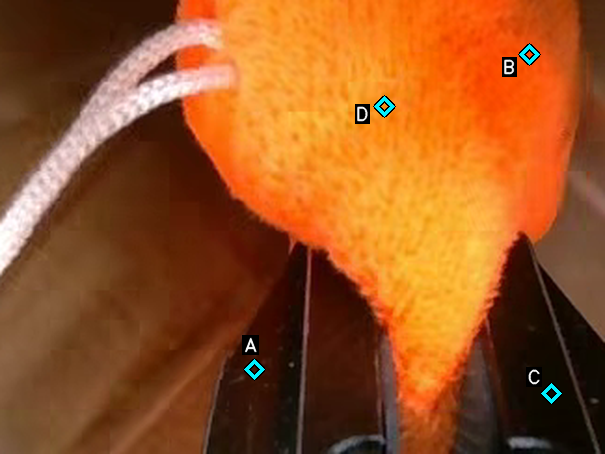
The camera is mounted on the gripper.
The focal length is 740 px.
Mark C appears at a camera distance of 64 millimeters.
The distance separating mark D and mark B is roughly 19 millimeters.
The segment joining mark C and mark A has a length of 26 millimeters.
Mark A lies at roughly 67 millimeters from the camera.
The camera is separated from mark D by 68 millimeters.
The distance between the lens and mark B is 75 millimeters.
